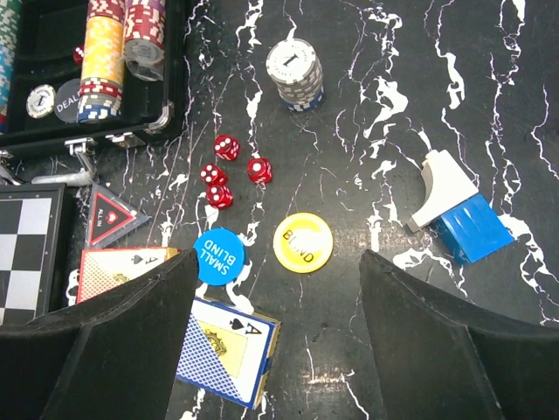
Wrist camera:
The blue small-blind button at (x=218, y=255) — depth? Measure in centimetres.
about 30.1 cm
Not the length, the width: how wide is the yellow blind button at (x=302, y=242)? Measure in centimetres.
about 5.1 cm
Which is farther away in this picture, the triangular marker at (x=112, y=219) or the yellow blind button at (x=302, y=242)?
the triangular marker
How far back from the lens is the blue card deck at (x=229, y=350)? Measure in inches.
about 10.6 in
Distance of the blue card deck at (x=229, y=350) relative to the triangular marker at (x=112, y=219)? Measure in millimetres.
about 171 mm
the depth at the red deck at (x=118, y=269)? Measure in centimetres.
about 30.4 cm
